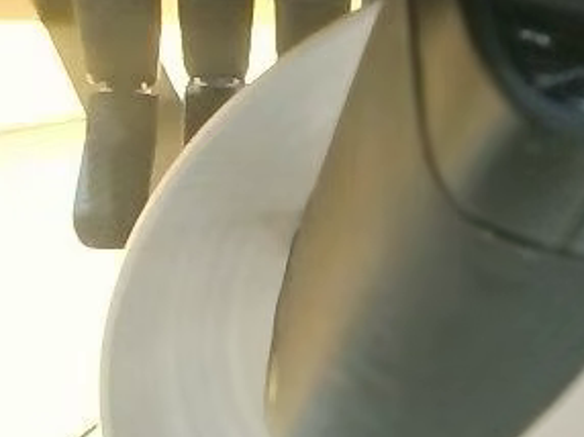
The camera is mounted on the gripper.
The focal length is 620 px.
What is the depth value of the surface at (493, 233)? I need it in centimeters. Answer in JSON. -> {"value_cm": 6.1}
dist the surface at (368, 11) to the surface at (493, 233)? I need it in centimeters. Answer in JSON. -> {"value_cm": 4.3}
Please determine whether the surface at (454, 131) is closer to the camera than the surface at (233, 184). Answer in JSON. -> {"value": true}
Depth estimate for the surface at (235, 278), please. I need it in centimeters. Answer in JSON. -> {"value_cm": 12.2}
